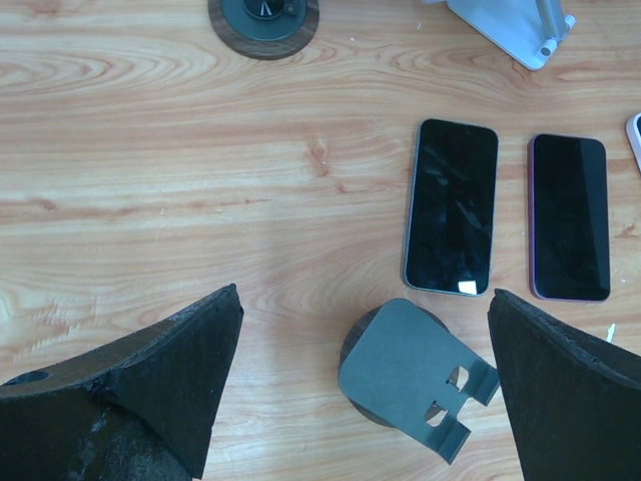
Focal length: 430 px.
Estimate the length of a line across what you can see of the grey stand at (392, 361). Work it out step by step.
Real span ≈ 9.9 cm
Opposite edges: (348, 334), (463, 404)
Span in the image = sqrt((463 - 348)^2 + (404 - 334)^2) = 135 px
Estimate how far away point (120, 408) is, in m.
0.074
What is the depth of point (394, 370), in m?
0.265
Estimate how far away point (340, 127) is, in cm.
36.8
